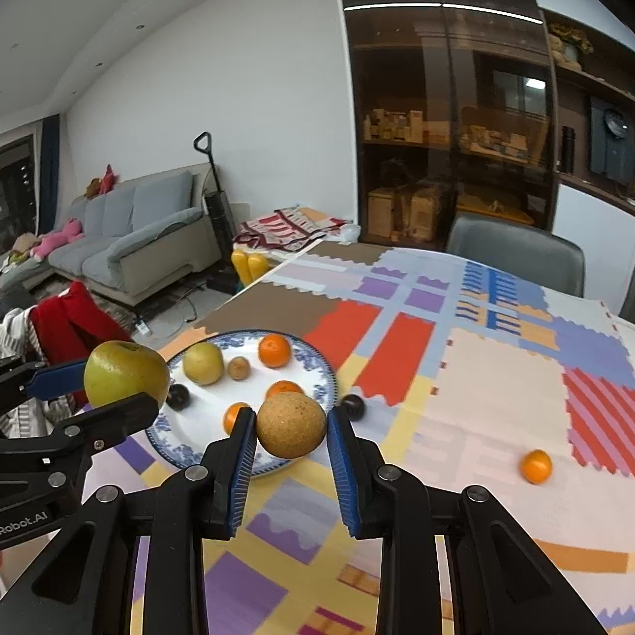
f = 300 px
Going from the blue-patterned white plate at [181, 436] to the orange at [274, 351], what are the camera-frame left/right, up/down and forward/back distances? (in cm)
right by 9.3, then up by 8.4, then forward by 6.4
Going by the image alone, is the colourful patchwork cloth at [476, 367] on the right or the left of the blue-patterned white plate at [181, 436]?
right
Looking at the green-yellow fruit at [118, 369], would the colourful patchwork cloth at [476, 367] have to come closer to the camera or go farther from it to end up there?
closer
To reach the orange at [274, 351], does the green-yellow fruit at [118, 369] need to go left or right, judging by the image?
right
